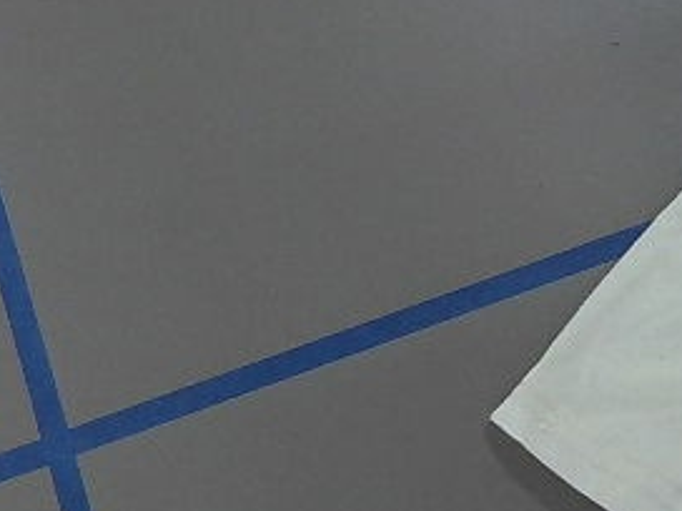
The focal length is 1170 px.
Please tell me the depth of the spot at (572, 417) as seen from the camera. (Unit: cm)
40.4

Find the distance between the spot at (424, 78) and the camera. (Unit: cm)
43.4

Roughly how far is the spot at (309, 26) from the spot at (424, 78) in the actual scene? (Unit: cm)
4.8

Length of the straight line joining the spot at (572, 417) and the spot at (540, 159)? (Unit: cm)
9.6

